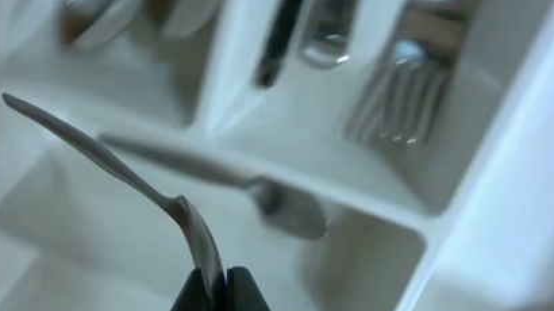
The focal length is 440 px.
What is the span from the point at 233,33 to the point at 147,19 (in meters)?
0.055

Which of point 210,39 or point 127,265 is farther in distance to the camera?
point 127,265

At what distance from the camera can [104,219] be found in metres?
0.240

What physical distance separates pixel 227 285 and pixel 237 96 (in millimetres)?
126

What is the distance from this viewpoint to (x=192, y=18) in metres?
0.193

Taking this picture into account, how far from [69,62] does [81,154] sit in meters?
0.066

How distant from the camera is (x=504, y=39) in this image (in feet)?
0.543

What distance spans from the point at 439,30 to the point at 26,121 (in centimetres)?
20.0

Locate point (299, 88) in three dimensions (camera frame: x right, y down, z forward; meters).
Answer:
(0.010, -0.033, 0.214)

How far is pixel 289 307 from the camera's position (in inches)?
8.89

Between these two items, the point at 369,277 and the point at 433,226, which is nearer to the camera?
the point at 433,226

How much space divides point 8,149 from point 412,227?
191 mm

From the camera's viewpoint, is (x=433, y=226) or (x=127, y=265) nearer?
(x=433, y=226)

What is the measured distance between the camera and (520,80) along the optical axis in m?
0.154

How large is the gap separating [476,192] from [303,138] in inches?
3.29

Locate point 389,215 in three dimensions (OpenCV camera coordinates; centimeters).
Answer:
(4.3, 2.3, 17.7)

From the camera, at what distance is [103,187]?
24.5cm

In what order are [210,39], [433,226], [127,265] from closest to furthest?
[433,226], [210,39], [127,265]

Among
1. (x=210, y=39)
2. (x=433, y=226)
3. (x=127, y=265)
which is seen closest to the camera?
(x=433, y=226)

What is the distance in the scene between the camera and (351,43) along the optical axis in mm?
203

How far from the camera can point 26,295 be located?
10.30 inches

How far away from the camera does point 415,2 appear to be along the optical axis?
7.59 inches

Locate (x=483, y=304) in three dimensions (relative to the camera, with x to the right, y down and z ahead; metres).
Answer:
(0.101, 0.073, 0.233)
